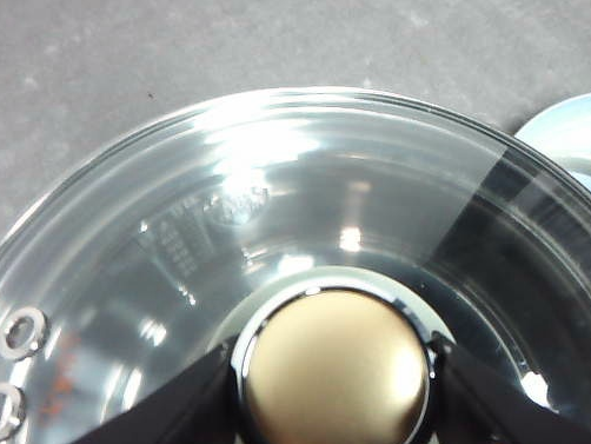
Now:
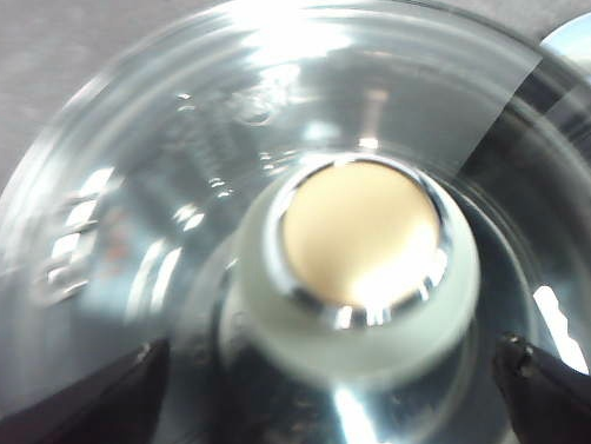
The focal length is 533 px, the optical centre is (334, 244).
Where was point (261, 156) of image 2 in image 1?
[240, 258]
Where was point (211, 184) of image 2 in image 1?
[182, 292]
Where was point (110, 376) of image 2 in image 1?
on the gripper
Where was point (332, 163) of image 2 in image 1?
[303, 292]
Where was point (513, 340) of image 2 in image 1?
on the gripper
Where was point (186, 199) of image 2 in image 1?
[160, 307]
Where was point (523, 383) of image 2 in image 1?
on the gripper
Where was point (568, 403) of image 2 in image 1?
on the gripper
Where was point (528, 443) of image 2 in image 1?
on the gripper
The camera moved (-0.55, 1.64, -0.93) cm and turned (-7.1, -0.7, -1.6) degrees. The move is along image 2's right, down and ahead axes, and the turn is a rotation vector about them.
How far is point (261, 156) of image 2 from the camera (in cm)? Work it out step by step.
Same point in image 1: (240, 258)
Lens distortion: small
With the camera's turn undone = (240, 258) rotated by (7.1, 0.7, 1.6) degrees = (247, 189)
Shift in y = 189 − 156 = 33 px
Pixels from centre = 189 − 244 = -55 px
Depth = (focal length × move down − pixels from centre × move ahead) / shift = (533 × 1.64 − (-55) × (-0.93)) / 33 = (874.12 − 51.15) / 33 = 822.97 / 33 = 24.9 cm
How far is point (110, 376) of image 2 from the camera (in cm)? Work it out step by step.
Same point in image 1: it moves with the camera, so can't triangulate
Depth by eye ≈ 10.7 cm
